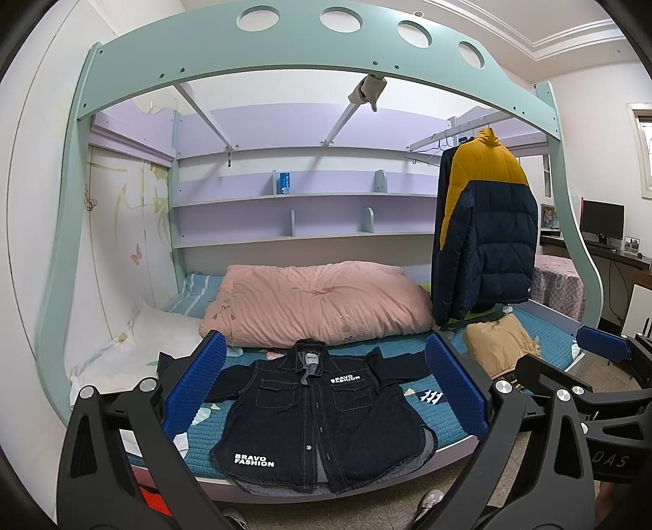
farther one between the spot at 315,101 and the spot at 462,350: The spot at 315,101
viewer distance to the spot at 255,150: 136 cm
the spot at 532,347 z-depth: 59 cm
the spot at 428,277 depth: 164 cm
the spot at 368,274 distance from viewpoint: 111 cm
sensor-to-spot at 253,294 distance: 100 cm
